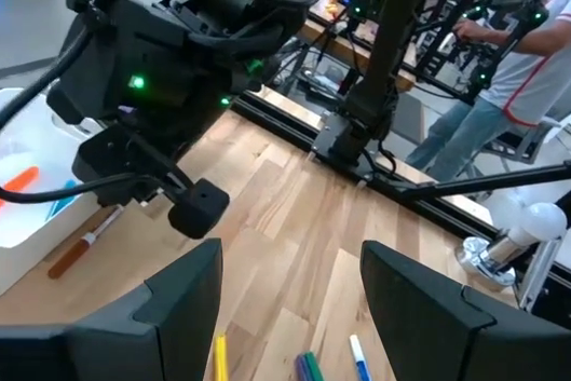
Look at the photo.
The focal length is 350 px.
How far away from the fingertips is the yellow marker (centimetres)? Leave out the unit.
24.9
